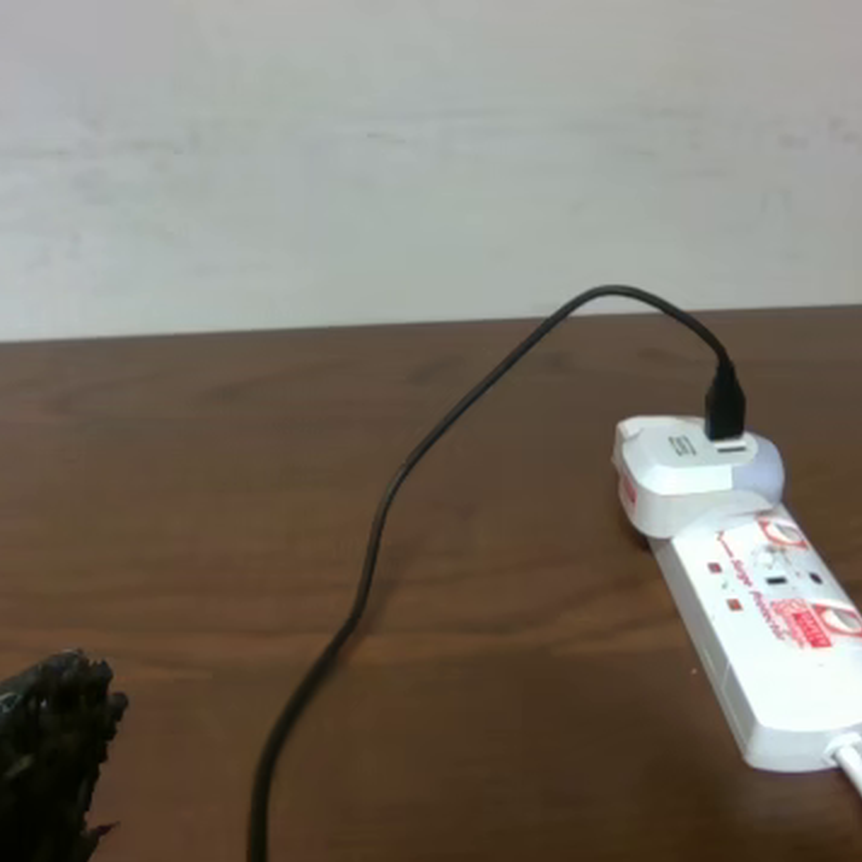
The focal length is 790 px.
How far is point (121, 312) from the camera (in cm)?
59.4
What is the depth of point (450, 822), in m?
0.255
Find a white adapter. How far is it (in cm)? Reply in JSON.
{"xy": [798, 662], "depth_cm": 27.5}
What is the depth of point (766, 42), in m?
0.537
